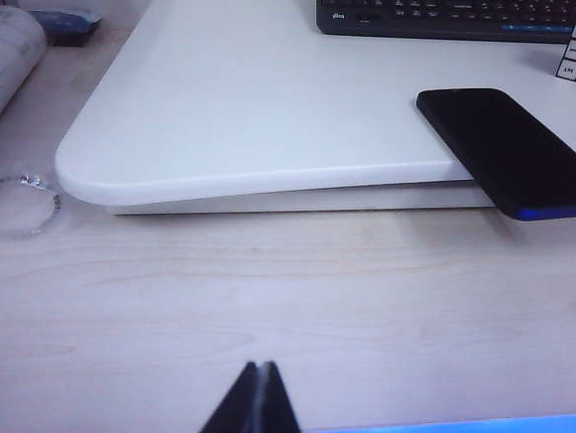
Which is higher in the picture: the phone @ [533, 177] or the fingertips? the phone @ [533, 177]
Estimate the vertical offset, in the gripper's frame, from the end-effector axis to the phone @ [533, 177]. down 5.3 centimetres
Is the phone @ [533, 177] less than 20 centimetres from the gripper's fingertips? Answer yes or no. no
